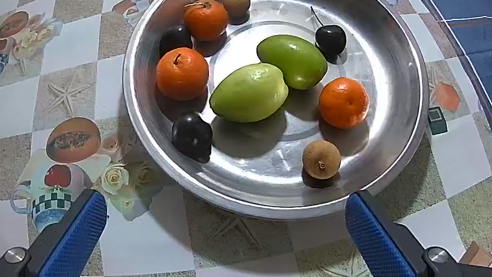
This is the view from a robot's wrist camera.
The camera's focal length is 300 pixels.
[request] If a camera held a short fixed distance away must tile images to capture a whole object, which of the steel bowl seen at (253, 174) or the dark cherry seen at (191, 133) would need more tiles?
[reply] the steel bowl
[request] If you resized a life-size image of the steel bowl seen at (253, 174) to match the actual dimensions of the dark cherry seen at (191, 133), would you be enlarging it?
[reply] no
